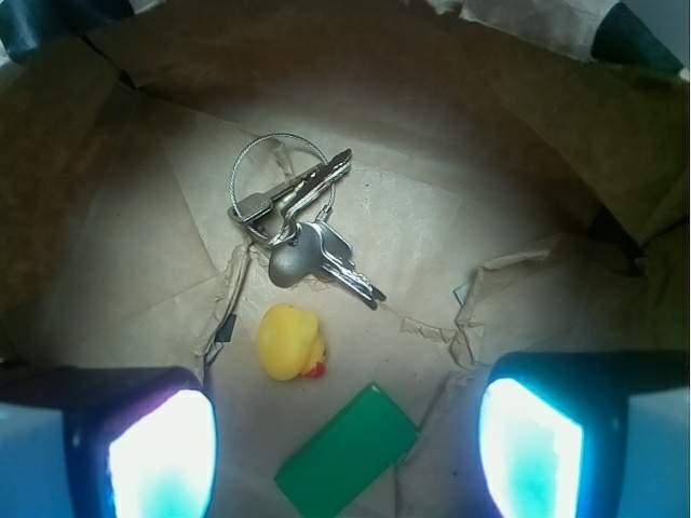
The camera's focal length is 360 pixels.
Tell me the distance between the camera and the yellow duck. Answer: 14.7 cm from the camera.
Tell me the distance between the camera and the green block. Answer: 15.0 cm from the camera.
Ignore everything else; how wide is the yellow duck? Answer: 2.9 cm, roughly.
